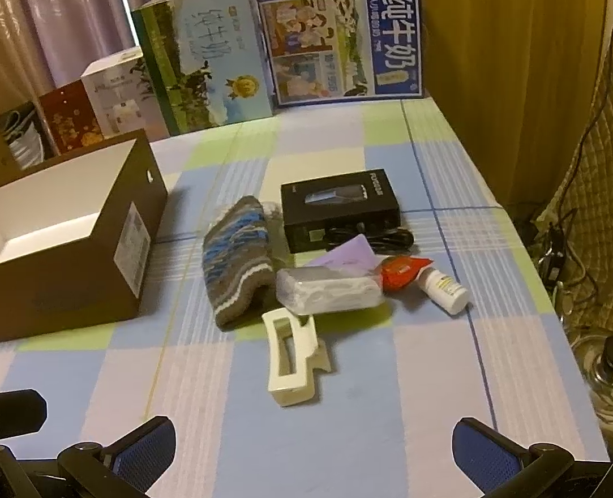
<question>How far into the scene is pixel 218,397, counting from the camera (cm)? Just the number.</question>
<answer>34.2</answer>
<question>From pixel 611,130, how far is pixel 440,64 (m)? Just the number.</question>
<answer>0.385</answer>
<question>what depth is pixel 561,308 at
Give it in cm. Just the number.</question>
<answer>56.0</answer>
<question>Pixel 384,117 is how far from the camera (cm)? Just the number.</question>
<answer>70.3</answer>
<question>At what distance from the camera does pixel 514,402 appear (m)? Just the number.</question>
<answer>0.295</answer>
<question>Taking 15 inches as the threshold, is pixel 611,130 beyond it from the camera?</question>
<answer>Yes.</answer>
